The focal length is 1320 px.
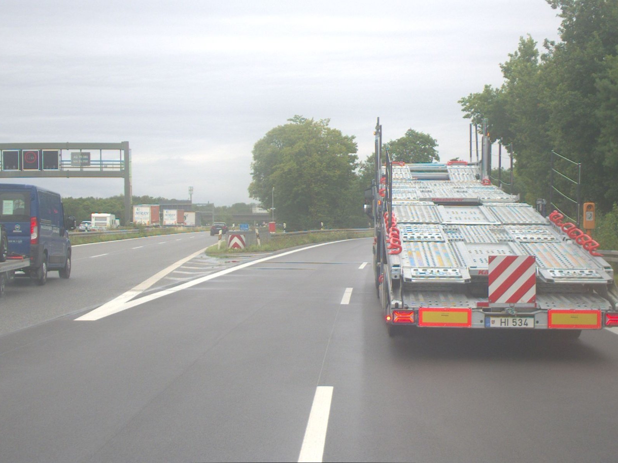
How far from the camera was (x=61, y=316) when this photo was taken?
20.5 m

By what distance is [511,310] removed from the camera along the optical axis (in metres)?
13.3

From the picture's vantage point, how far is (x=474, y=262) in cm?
1524

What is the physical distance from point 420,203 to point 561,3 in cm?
3754

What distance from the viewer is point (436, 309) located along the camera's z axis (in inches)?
534

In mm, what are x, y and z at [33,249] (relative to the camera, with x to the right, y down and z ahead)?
(-5749, 369, 27588)

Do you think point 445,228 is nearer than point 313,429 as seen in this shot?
No

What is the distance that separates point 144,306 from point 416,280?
9813 mm

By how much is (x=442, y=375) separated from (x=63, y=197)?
18.9 metres

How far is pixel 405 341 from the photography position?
1346 centimetres

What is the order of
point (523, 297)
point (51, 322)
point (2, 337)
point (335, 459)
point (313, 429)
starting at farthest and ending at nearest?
point (51, 322) → point (2, 337) → point (523, 297) → point (313, 429) → point (335, 459)

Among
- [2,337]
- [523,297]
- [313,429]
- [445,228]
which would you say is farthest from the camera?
[445,228]

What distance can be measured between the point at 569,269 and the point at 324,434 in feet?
17.0

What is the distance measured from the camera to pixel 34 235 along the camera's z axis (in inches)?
1088

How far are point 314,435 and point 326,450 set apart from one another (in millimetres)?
672

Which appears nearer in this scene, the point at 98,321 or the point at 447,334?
the point at 447,334

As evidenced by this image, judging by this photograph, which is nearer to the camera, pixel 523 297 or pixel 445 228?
pixel 523 297

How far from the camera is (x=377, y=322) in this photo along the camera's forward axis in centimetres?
1364

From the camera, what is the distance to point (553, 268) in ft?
43.3

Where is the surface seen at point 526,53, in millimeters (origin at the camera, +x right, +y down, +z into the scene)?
(13098, -10622, 79688)

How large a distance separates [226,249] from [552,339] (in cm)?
4802

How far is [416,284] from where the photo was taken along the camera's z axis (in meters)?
13.6

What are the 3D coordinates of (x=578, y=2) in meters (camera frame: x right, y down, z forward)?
(11.71, -9.86, 57.52)
